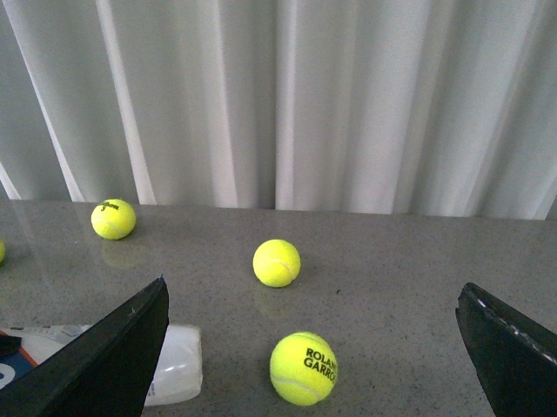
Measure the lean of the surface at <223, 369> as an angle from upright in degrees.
90
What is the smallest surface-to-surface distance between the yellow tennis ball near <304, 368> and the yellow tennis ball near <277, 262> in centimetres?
12.3
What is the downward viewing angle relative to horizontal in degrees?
29
